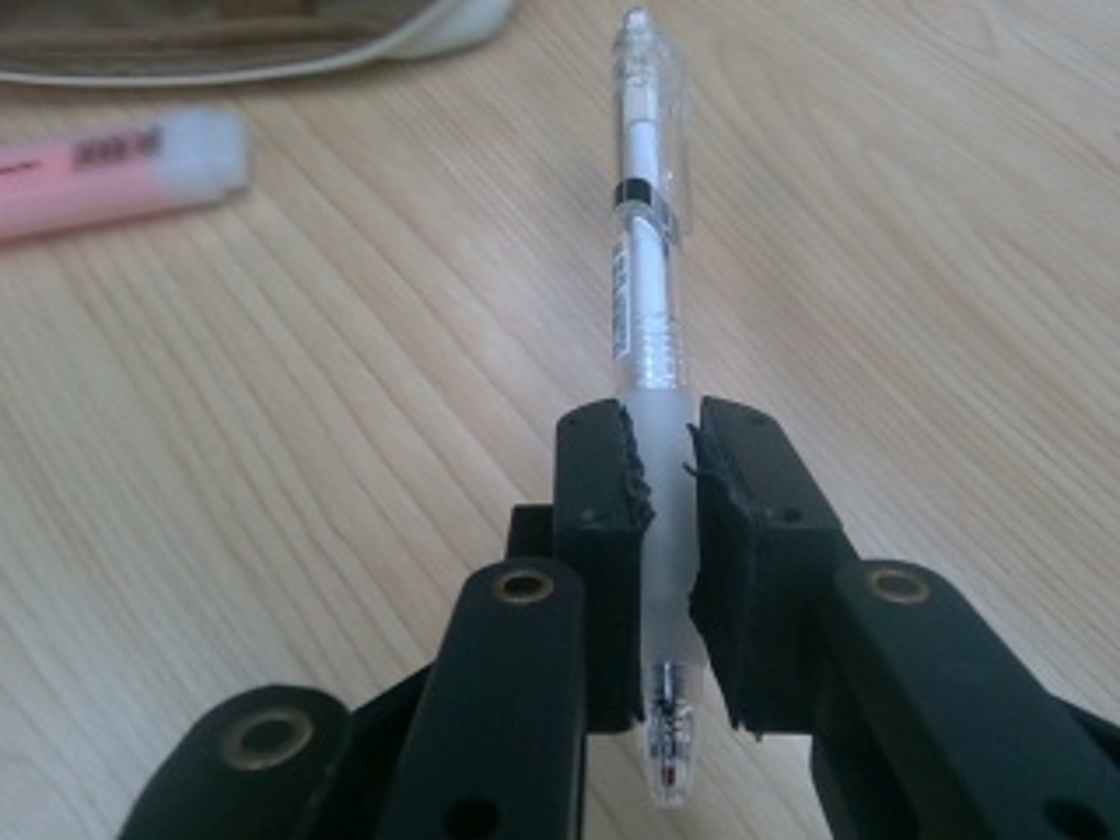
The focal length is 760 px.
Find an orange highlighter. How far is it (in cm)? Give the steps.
Location: (50, 183)
Opposite edges: (39, 141), (55, 230)
Span in pixels = √((55 - 39)² + (230 - 141)²) = 90 px
Actual span ≈ 2.3 cm
Depth = focal length × actual span / span in pixels = 760 × 2.3 / 90 = 19.4 cm
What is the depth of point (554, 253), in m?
0.184
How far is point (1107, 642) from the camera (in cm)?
13.9
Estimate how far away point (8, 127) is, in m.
0.218
